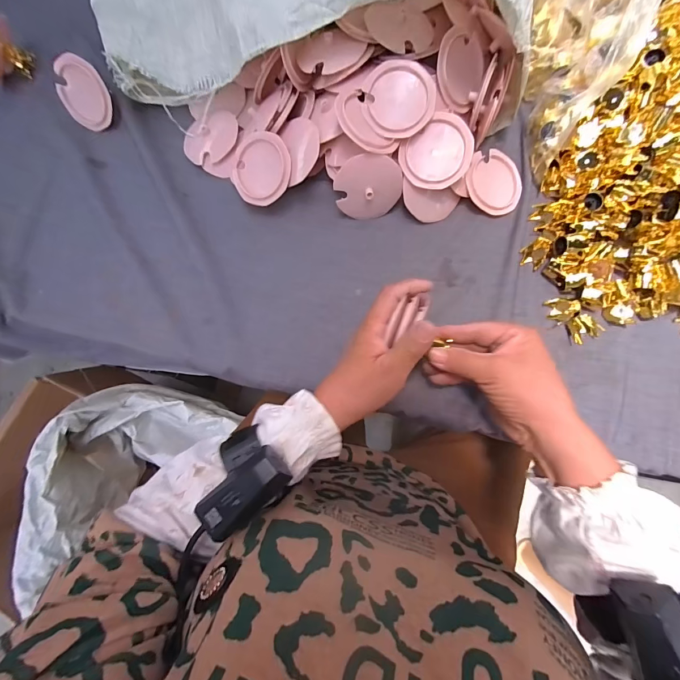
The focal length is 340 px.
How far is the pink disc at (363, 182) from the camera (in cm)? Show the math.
Edge pixels: (332, 186), (402, 186)
Physical size ≈ 7.8 cm
Size in pixels = 402 - 332 = 70 px
Depth = focal length × physical size / size in pixels = 340 × 7.8 / 70 = 37.9 cm
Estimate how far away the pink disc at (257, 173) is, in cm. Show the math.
Edge pixels: (260, 131), (260, 206)
Physical size ≈ 8.7 cm
Size in pixels = 206 - 131 = 75 px
Depth = focal length × physical size / size in pixels = 340 × 8.7 / 75 = 39.4 cm
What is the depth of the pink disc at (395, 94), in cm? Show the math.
Edge pixels: (399, 59), (399, 139)
Physical size ≈ 8.5 cm
Size in pixels = 139 - 59 = 80 px
Depth = focal length × physical size / size in pixels = 340 × 8.5 / 80 = 36.1 cm
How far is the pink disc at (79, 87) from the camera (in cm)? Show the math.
Edge pixels: (61, 54), (106, 129)
Physical size ≈ 11.0 cm
Size in pixels = √((106 - 61)² + (129 - 54)²) = 87 px
Depth = focal length × physical size / size in pixels = 340 × 11.0 / 87 = 43.0 cm
